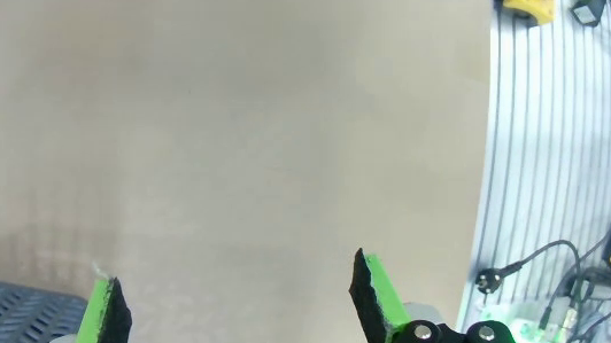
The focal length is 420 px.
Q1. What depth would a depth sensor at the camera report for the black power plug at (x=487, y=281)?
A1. The black power plug at (x=487, y=281) appears at a camera distance of 469 millimetres.

